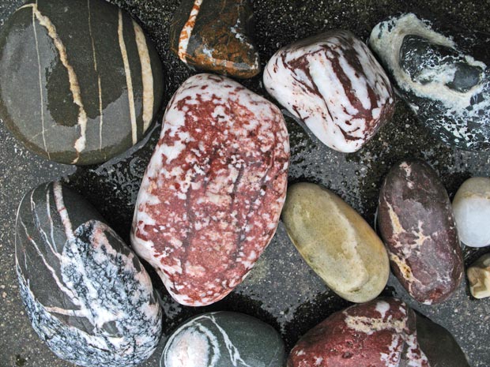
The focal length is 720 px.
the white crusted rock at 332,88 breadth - 39 mm
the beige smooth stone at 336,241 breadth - 29 mm
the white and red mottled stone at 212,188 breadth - 56 mm
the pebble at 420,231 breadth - 30 mm
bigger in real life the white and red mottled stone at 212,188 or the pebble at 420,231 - the white and red mottled stone
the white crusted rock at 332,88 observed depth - 280 mm
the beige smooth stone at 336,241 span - 57 mm
